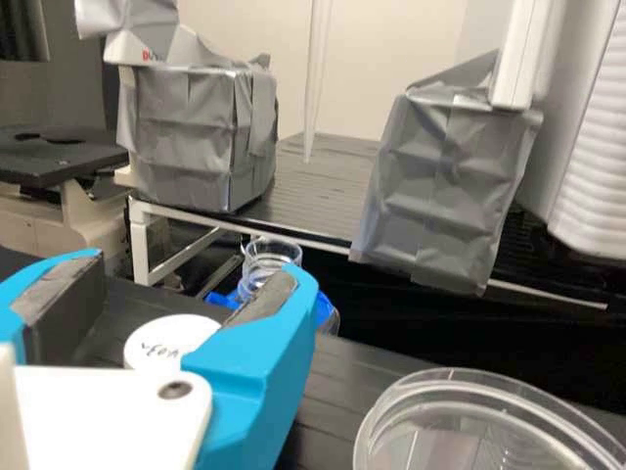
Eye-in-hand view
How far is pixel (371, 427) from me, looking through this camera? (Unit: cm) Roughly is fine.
15 cm
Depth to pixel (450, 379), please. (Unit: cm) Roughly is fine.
17 cm
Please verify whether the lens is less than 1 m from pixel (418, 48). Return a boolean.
true
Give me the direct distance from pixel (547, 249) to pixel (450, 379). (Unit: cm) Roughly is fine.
16 cm
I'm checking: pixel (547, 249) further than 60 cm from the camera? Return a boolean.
false
